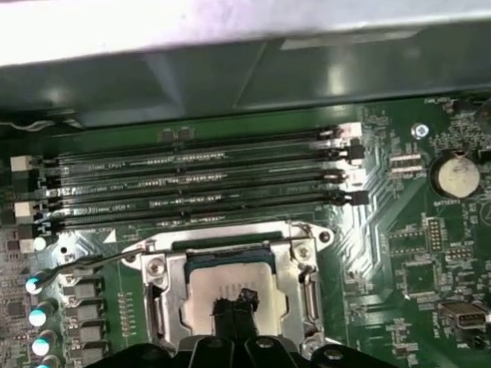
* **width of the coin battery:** 2.3 centimeters
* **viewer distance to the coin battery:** 18.8 centimeters
